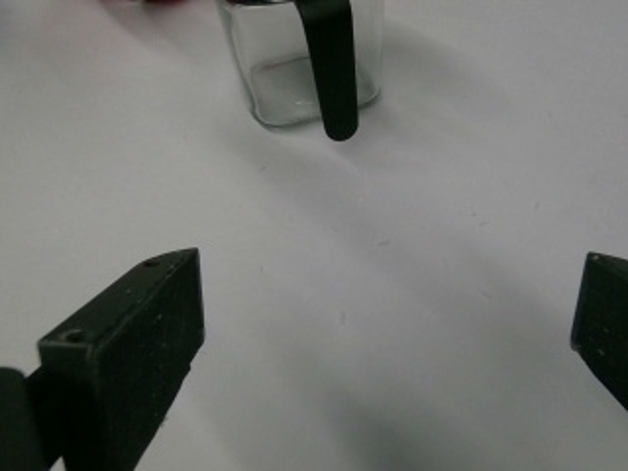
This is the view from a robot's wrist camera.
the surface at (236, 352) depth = 0.158 metres
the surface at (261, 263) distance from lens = 0.179 metres
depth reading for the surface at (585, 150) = 0.195 metres
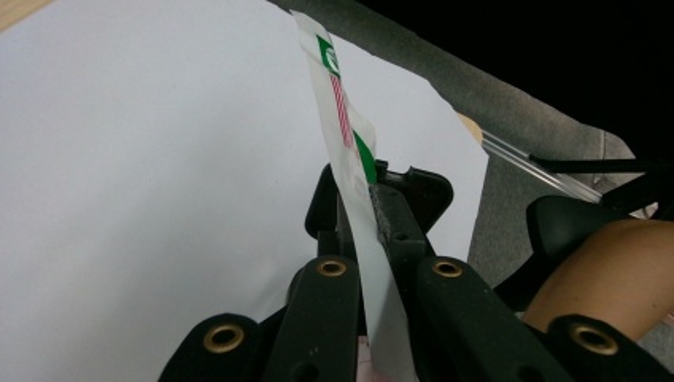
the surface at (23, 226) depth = 0.264 metres
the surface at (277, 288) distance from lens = 0.292 metres
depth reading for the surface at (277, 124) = 0.363 metres
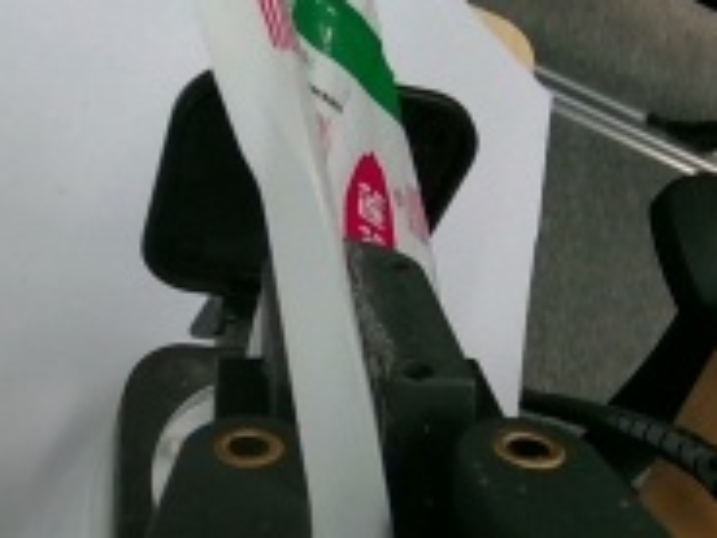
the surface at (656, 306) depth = 1.266 metres
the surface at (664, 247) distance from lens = 0.435 metres
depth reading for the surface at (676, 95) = 1.494 metres
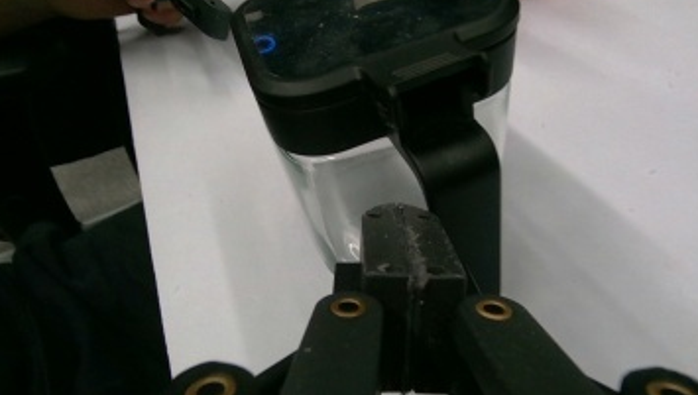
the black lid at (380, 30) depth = 0.115 metres
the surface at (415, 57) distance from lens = 0.102 metres
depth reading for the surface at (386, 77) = 0.098 metres
